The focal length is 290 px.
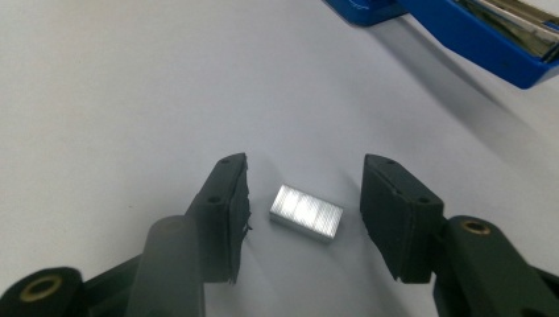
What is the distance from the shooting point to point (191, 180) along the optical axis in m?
0.116

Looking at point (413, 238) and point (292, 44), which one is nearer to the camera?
point (413, 238)

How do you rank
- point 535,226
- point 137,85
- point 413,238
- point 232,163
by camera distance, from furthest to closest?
point 137,85 > point 535,226 > point 232,163 > point 413,238

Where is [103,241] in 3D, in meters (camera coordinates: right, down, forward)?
(-0.064, 0.030, 0.104)

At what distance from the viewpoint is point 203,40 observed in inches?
6.20

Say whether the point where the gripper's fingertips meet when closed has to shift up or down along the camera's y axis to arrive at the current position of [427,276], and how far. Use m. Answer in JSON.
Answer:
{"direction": "down", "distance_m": 0.022}

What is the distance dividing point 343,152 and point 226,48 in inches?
3.39

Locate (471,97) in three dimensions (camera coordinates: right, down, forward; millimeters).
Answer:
(93, -29, 137)

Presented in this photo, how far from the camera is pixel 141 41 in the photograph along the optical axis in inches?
6.19

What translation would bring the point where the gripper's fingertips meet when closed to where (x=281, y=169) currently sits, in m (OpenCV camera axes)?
(-0.008, -0.002, 0.006)

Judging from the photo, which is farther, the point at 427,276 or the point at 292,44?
the point at 292,44

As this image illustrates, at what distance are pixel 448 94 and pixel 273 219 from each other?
10.5 centimetres

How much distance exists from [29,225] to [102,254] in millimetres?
32

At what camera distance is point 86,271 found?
99 mm

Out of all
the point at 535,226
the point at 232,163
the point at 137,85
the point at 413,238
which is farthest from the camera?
the point at 137,85

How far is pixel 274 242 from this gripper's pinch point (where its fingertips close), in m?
0.027

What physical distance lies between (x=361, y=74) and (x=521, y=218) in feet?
0.295

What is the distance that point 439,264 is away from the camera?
0.205 ft

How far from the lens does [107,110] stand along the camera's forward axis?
0.134 meters

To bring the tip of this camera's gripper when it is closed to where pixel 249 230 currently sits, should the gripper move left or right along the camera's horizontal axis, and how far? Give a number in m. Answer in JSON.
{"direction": "left", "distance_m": 0.020}

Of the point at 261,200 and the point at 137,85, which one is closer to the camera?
the point at 261,200

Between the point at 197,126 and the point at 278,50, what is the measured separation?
0.201 feet

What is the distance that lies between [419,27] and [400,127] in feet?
0.246

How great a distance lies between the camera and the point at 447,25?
0.409 ft

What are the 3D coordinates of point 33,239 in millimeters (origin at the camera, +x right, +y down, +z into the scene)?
(-90, 30, 104)

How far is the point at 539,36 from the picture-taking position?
0.102 metres

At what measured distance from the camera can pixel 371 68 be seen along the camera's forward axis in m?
0.147
